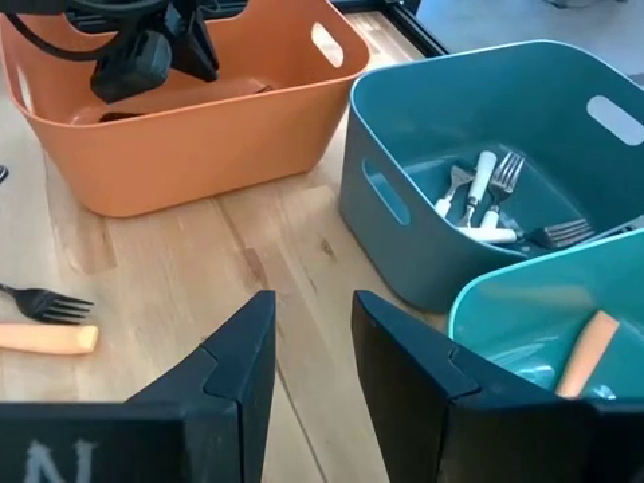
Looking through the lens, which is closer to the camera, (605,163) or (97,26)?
(605,163)

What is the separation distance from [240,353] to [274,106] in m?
0.281

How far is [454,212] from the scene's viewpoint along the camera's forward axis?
0.437 meters

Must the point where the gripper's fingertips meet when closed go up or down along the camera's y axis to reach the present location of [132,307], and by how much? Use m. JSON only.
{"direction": "down", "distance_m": 0.033}

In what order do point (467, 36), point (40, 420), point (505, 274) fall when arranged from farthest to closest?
point (467, 36) → point (505, 274) → point (40, 420)

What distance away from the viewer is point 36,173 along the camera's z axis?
0.374m

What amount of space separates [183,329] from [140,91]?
0.172 meters

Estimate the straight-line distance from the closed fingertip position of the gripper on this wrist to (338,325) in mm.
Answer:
243

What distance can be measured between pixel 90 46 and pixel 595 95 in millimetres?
479

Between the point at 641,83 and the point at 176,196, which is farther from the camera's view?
the point at 641,83

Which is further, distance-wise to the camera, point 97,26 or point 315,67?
point 97,26

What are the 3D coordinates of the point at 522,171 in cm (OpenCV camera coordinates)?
(21.6, -7.6, 49.3)

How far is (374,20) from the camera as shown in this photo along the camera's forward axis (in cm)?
65.1

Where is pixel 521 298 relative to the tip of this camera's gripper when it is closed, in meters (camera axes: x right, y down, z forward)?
(0.130, 0.020, 0.192)

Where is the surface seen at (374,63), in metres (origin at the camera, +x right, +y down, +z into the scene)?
(0.068, -0.234, 0.582)

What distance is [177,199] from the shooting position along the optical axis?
14.58 inches

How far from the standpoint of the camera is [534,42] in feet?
1.391

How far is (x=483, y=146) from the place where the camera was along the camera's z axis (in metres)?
0.495

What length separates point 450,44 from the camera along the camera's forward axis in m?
2.407

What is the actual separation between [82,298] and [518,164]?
1.464 ft

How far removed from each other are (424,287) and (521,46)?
256 mm

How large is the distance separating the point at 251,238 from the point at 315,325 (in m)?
0.096

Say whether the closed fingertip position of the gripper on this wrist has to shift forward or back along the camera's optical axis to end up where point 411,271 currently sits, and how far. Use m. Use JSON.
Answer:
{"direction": "forward", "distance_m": 0.222}

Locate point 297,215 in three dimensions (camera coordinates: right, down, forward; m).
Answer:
(-0.024, -0.024, 0.405)

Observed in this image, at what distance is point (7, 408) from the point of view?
0.033 meters

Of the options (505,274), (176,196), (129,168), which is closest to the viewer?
(505,274)

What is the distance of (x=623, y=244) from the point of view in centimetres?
30.2
